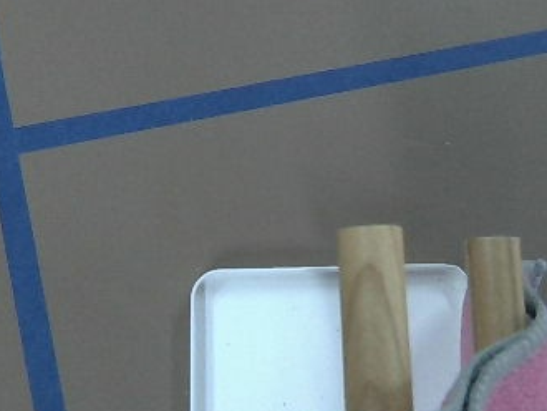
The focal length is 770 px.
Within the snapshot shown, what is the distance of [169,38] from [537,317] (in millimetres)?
187

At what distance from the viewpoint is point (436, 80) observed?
313 mm

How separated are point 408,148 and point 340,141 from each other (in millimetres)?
28

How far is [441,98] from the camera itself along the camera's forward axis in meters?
0.31

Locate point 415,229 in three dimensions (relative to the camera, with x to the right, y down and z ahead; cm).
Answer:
(5.6, 1.0, 30.4)

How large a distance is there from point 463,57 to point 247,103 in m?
0.09

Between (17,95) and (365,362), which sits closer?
(365,362)

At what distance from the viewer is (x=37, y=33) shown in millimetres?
296

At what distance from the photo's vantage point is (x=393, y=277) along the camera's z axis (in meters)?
0.17

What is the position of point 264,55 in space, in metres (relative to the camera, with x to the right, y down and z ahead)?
(-0.004, -0.060, 0.306)

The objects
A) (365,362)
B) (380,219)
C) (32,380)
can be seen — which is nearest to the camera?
(365,362)

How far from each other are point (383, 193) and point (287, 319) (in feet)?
0.20

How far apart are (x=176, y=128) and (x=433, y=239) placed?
110 mm

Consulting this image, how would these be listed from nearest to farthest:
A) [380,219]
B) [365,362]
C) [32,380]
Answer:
[365,362], [32,380], [380,219]

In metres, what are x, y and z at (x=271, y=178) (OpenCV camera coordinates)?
(-0.001, -0.011, 0.300)

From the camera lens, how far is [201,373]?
286mm

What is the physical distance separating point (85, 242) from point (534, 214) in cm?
17.7

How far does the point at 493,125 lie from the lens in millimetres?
313

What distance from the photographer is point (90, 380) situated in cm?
28.4

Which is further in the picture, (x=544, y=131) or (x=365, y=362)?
(x=544, y=131)

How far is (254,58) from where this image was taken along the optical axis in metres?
0.30

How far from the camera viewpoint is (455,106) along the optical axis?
312mm

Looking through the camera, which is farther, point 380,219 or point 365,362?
point 380,219
